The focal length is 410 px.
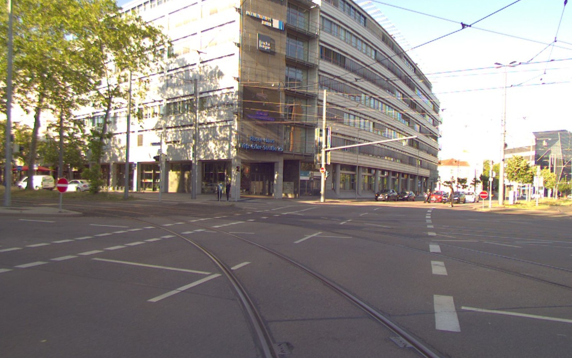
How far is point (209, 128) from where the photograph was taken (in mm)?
43897

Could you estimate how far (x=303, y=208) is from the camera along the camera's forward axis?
82.0 feet

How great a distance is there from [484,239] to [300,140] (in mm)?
36809

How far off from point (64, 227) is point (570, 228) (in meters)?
18.6

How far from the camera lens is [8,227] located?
12122mm

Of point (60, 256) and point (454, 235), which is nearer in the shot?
point (60, 256)

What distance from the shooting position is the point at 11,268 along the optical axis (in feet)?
22.3

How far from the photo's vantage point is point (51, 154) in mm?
52366

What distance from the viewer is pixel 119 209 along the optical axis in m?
19.5

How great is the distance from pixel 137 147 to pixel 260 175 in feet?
53.9

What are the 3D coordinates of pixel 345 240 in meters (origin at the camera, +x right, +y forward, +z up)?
(1.59, 10.96, -1.59)

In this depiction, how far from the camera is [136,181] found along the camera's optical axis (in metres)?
52.4

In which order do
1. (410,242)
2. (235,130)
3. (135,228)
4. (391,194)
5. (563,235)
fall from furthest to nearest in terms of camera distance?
(391,194) → (235,130) → (563,235) → (135,228) → (410,242)

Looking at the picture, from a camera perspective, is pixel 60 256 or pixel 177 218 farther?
pixel 177 218

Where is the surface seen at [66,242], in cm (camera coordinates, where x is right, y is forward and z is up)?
(-521, 964, -143)

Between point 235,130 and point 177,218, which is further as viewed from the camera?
point 235,130

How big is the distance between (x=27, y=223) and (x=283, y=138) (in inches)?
1265

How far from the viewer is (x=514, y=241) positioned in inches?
471

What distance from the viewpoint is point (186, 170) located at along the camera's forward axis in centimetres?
4997

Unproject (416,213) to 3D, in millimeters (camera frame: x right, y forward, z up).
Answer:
(7265, 22870, -1866)

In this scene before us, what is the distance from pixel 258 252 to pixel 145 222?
22.7 feet

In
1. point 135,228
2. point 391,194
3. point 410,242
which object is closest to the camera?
point 410,242

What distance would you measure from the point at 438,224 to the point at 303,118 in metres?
32.4
